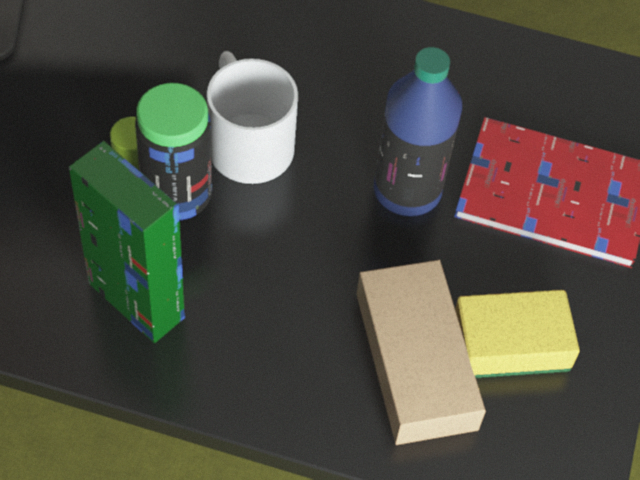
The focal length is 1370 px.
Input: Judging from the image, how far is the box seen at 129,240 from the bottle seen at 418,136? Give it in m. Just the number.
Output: 0.28
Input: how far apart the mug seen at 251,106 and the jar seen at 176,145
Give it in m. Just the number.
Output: 0.18
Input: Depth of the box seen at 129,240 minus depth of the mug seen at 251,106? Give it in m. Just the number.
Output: -0.26
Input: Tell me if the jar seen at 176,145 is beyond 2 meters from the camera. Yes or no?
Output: No
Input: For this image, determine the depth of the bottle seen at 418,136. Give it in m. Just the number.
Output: 1.24
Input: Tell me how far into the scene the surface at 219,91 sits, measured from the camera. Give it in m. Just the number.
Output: 1.34
